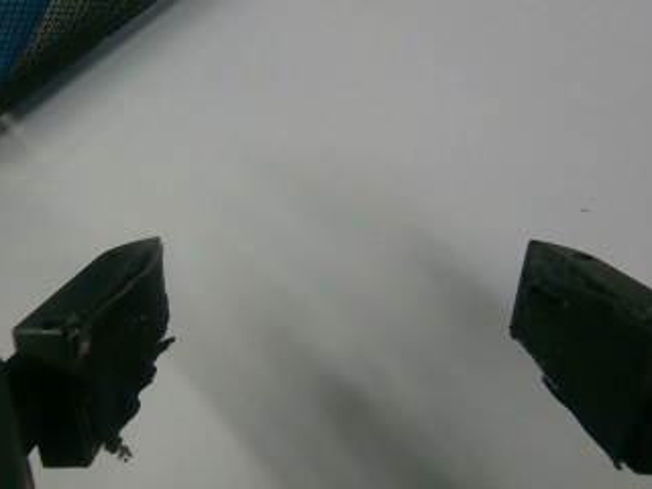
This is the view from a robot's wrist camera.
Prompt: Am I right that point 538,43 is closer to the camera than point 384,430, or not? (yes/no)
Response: no

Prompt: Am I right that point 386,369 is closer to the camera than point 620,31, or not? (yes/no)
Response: yes

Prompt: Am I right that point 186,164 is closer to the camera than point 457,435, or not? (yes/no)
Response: no

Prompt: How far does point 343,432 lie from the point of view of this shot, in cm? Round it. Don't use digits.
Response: fifteen centimetres

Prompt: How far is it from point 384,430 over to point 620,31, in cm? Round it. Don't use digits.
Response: twenty-three centimetres

